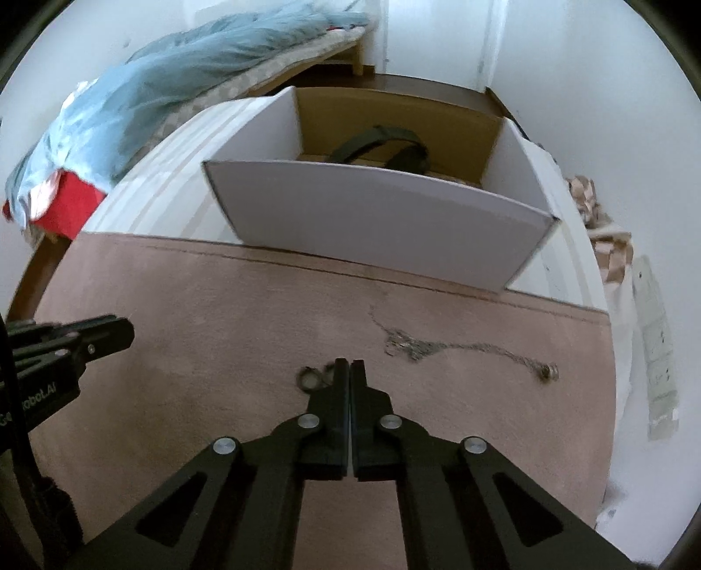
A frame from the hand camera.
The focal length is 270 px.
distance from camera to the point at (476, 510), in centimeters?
approximately 4.2 cm
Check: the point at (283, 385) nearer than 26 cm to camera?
yes
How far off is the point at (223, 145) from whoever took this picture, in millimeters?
approximately 121 mm
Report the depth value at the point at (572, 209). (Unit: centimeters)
approximately 20.3 cm
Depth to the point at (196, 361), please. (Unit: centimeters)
approximately 13.6 cm
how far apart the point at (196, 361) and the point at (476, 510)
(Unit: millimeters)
approximately 150 mm
